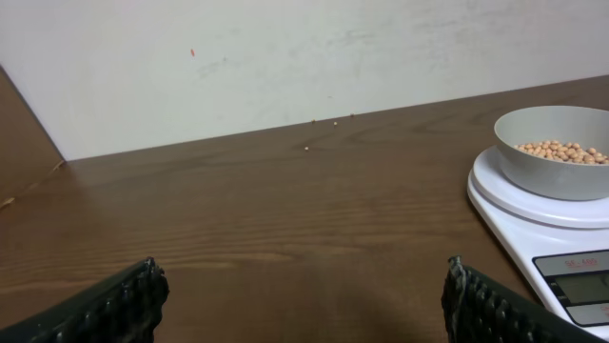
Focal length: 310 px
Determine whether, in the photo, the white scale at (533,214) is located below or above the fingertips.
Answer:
Above
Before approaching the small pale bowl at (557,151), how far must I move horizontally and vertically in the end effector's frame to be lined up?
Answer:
262 millimetres right, 49 millimetres down
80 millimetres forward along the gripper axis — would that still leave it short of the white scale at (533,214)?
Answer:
Yes
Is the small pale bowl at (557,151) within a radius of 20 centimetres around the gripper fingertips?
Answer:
No
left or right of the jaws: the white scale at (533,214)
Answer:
Right
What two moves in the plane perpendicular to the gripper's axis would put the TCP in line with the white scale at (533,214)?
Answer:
202 millimetres right, 82 millimetres down
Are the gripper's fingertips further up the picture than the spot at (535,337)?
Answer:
Yes
